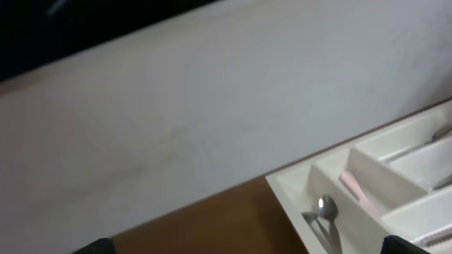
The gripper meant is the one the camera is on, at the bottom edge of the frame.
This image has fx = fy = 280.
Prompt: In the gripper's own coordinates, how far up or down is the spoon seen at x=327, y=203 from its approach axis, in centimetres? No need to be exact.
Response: It's 20 centimetres down.

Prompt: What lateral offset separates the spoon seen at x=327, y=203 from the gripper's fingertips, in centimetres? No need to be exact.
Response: That's 12 centimetres to the right.

